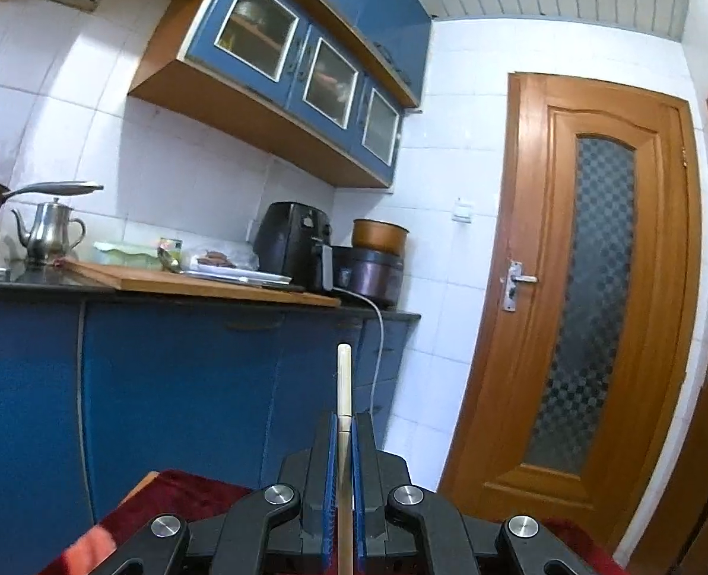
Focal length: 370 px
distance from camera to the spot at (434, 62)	1542 mm.
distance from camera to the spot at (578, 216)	1145 mm.
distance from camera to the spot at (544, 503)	1065 mm.
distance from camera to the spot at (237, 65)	801 mm.
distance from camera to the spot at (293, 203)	1127 mm.
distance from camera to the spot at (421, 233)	1518 mm.
